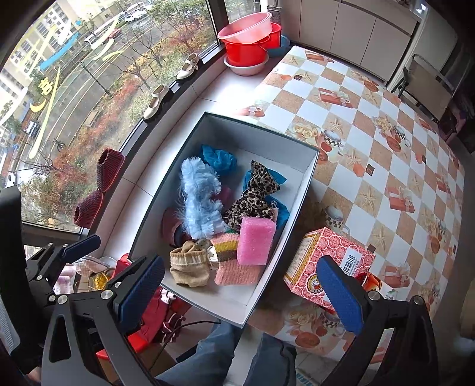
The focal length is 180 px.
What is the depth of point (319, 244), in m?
0.173
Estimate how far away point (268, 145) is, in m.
0.309
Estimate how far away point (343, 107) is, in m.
0.363
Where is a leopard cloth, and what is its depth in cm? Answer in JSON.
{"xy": [251, 204], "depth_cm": 26.2}
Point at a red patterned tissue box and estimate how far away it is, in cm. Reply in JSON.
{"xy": [353, 259], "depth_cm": 16.2}
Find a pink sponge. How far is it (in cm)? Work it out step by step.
Location: (258, 231)
Edges: (239, 238), (271, 244)
Size in the image = √((271 - 239)² + (244 - 238)²) = 33 px
Actual size ≈ 4.6 cm
Depth = focal length × actual size / size in the image = 180 × 4.6 / 33 = 25.1 cm
